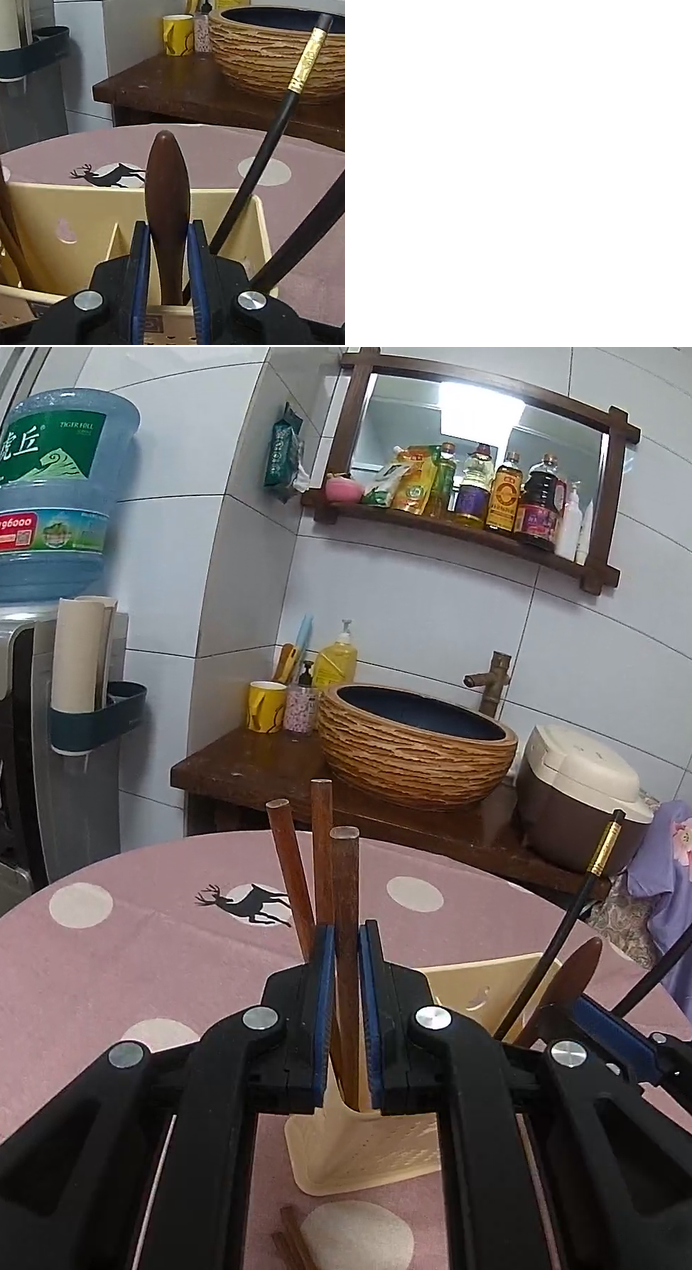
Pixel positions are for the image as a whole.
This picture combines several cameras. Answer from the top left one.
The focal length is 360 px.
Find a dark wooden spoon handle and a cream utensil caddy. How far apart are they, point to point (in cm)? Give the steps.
Dark wooden spoon handle: at (167, 196), depth ≈ 11.9 cm
Cream utensil caddy: at (50, 230), depth ≈ 18.8 cm
Gap in the image plane ≈ 7.3 cm
Depth gap = 18.8 − 11.9 = 6.9 cm
Total distance = √(gap in the image plane² + depth gap²) = √(7.3² + 6.9²) = 10.0 cm
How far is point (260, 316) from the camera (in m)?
0.07
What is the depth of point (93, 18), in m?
0.78
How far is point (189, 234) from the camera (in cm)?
11.6
